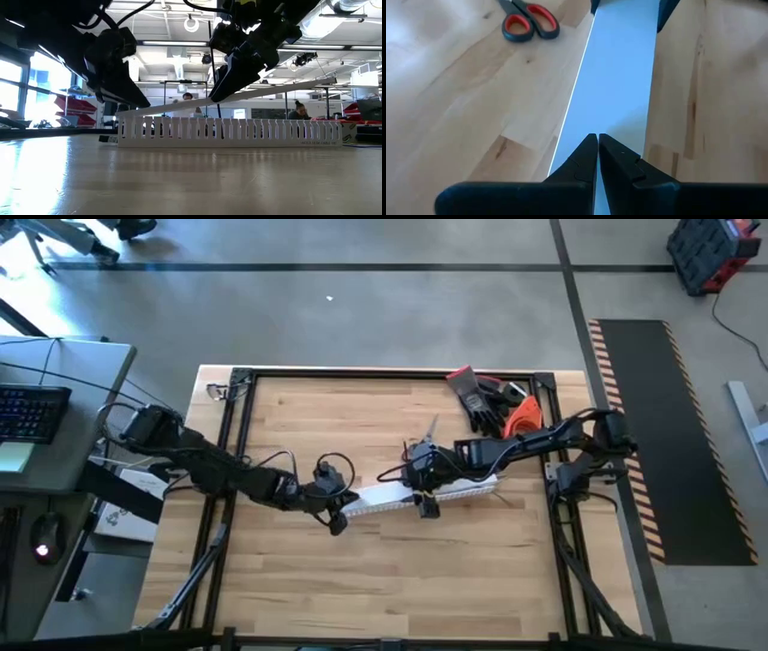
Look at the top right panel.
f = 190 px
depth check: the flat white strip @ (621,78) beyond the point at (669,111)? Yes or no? No
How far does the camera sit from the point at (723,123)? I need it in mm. 215 mm
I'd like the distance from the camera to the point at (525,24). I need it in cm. 25 cm
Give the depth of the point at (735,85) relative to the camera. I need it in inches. 10 in
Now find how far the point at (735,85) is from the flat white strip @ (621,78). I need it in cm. 22 cm
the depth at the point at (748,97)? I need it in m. 0.25 m
